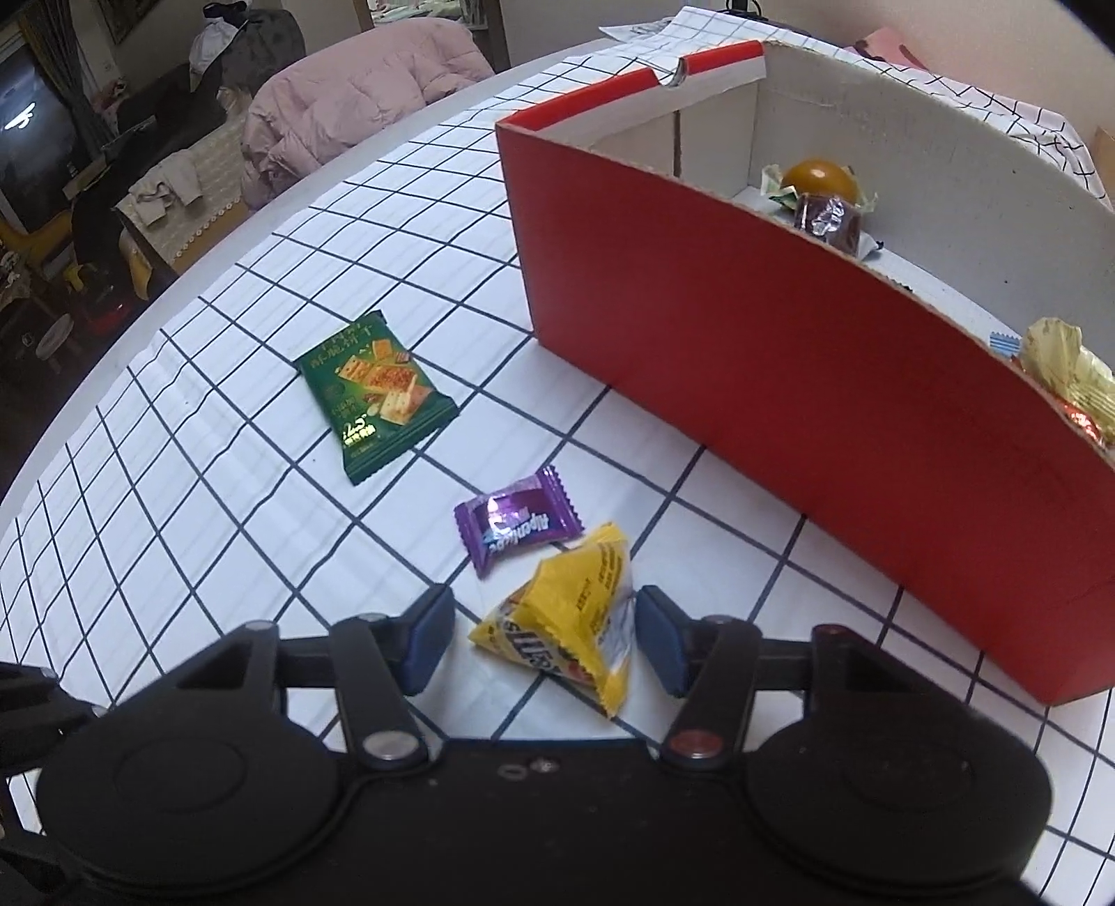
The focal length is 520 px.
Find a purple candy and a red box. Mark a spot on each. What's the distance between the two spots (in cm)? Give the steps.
Purple candy: pixel (532, 511), depth ≈ 18.1 cm
Red box: pixel (884, 419), depth ≈ 11.1 cm
Gap across the image ≈ 9.4 cm
Depth gap = 18.1 - 11.1 = 7.0 cm
Total distance = √(gap across the image² + depth gap²) = √(9.4² + 7.0²) = 11.7 cm
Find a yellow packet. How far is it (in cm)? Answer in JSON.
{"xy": [566, 624], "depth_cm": 12.4}
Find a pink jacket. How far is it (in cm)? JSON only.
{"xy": [346, 93], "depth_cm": 72.6}
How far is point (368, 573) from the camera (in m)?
0.184
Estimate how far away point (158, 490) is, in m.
0.219
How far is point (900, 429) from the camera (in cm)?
10.8
